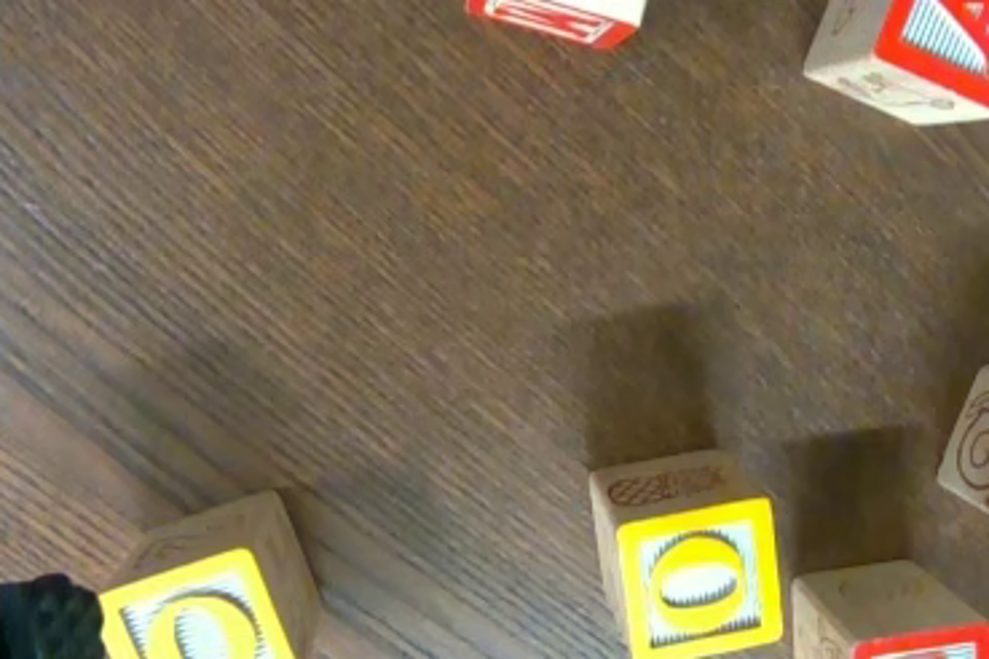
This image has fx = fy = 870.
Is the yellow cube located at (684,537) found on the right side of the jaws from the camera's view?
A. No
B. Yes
B. Yes
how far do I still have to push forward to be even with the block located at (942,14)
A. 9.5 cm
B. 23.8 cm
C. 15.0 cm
A. 9.5 cm
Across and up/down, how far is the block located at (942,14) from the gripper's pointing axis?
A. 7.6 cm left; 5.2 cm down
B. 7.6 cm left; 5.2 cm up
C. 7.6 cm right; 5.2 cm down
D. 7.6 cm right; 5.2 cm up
D. 7.6 cm right; 5.2 cm up
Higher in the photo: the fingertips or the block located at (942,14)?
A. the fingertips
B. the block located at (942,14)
B. the block located at (942,14)
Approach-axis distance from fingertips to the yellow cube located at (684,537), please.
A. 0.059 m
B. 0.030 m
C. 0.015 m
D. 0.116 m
A. 0.059 m
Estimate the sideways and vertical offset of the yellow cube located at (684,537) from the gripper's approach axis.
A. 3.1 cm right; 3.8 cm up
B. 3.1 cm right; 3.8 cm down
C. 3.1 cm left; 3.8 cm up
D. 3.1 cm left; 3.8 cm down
B. 3.1 cm right; 3.8 cm down
